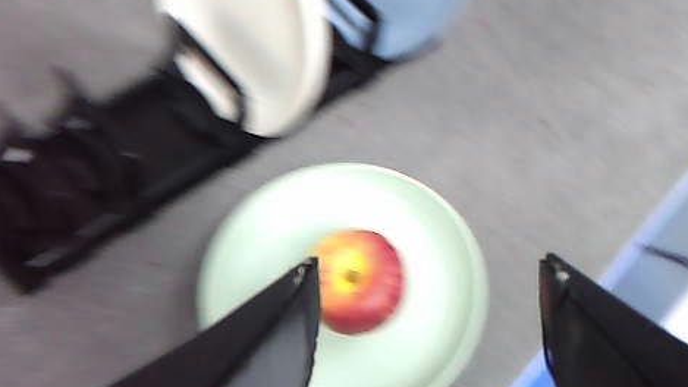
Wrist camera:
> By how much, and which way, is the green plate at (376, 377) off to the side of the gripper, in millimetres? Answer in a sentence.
The arm's lateral step to align the jaws with the green plate at (376, 377) is 38 mm to the left.
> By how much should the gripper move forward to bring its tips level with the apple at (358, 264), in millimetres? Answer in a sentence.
Ignoring sideways offset, the apple at (358, 264) is ahead of the fingertips along the approach axis by 278 mm.
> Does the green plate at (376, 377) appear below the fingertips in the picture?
Yes.
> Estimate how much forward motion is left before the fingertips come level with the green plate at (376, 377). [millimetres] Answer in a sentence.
Ignoring sideways offset, the green plate at (376, 377) is ahead of the fingertips along the approach axis by 267 mm.
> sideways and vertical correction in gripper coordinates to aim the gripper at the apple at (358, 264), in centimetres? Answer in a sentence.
Aligning the claw with the apple at (358, 264) in the end effector's frame takes 4.9 cm to the left and 16.2 cm down.
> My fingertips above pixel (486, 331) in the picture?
Yes.
